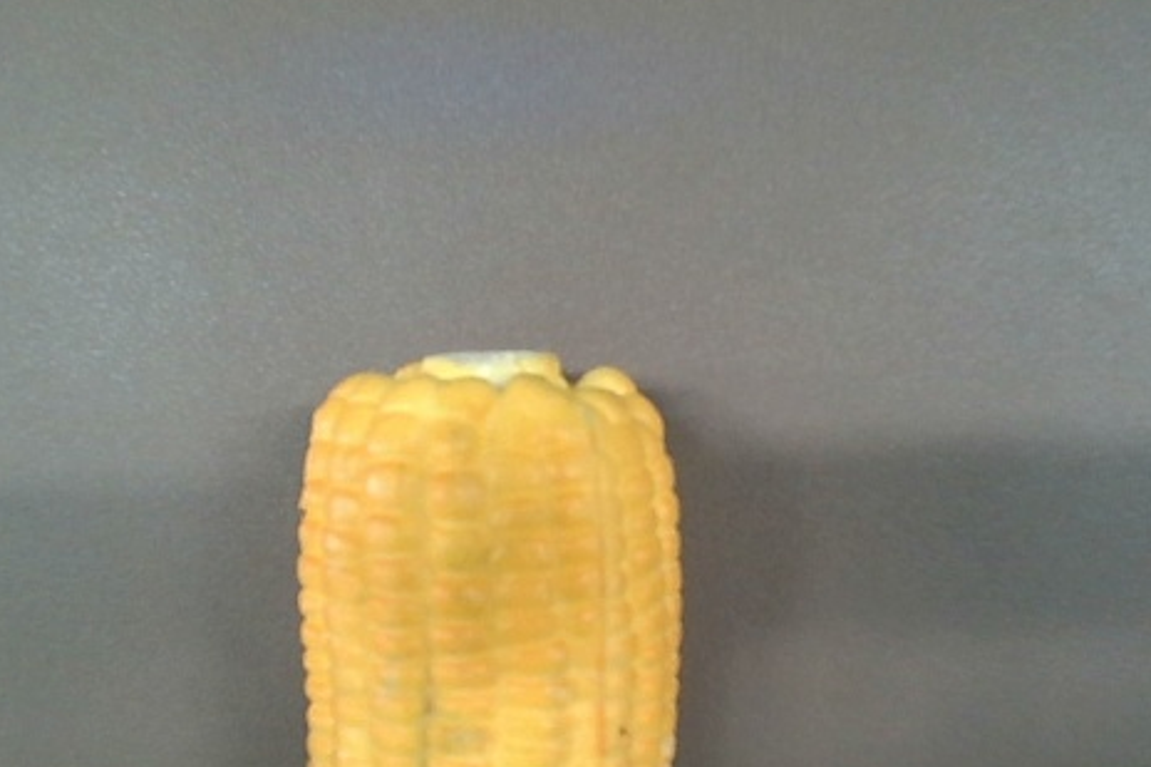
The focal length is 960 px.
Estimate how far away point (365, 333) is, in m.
0.151
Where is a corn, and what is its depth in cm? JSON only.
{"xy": [492, 569], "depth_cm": 11.8}
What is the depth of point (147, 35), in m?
0.146
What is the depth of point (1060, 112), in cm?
14.3
